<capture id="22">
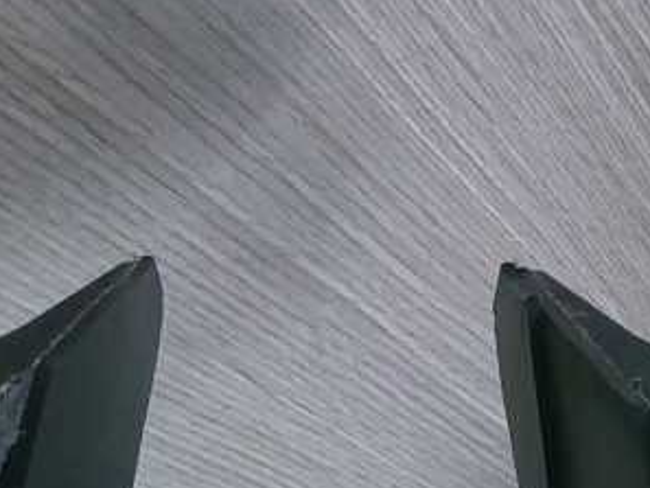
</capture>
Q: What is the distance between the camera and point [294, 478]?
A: 24.1 cm
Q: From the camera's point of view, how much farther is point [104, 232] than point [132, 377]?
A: 5.1 cm
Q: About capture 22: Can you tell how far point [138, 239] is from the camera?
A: 18.8 cm
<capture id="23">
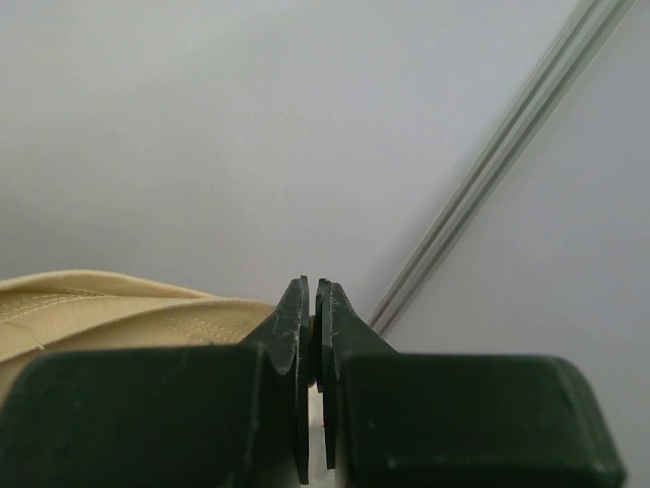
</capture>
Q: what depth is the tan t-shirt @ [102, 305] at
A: 13.0 cm
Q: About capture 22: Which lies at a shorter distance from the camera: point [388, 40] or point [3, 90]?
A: point [3, 90]
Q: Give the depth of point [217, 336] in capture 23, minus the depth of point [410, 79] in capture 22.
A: -6.2 cm
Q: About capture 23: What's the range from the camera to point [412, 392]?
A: 3.3 cm
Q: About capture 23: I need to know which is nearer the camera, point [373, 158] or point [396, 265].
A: point [373, 158]
